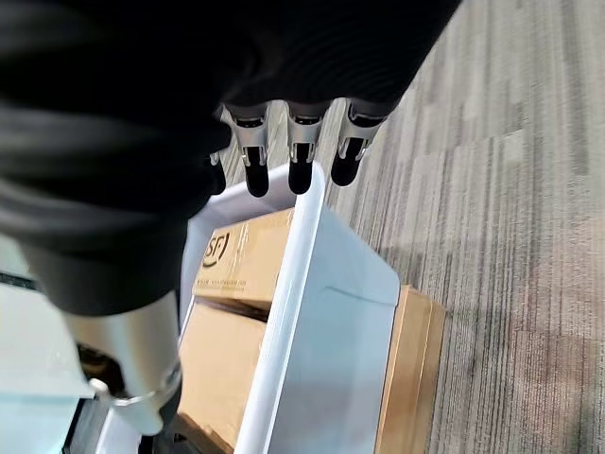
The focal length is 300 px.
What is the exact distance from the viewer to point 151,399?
0.080 metres

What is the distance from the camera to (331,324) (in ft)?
1.186

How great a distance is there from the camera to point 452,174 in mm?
682

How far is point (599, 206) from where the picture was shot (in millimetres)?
478

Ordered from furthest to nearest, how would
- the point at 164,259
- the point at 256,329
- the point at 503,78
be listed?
the point at 503,78
the point at 256,329
the point at 164,259

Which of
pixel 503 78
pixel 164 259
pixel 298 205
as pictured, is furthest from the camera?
pixel 503 78

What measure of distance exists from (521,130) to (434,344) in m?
0.471

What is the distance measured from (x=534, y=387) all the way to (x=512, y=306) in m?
0.126

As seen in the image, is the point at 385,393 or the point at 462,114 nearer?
the point at 385,393

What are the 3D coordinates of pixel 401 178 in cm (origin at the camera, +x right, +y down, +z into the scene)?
(29.5, -16.5, 78.0)

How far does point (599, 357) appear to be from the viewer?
1.366 feet

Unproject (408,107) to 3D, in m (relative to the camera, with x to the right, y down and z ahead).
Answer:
(0.341, -0.379, 0.845)

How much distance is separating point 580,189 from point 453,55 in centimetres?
50.8

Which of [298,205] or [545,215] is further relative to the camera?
[545,215]

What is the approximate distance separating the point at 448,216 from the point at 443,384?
0.342 m

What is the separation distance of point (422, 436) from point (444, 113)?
71.7 centimetres

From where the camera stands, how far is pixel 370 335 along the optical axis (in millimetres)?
427

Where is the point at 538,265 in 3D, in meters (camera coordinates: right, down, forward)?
(0.428, 0.041, 0.511)

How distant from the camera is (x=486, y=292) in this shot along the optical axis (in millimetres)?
552

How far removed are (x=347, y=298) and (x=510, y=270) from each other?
0.355 metres

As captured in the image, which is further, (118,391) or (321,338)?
(321,338)

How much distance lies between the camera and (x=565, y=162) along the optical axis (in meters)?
0.535

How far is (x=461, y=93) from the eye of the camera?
740mm
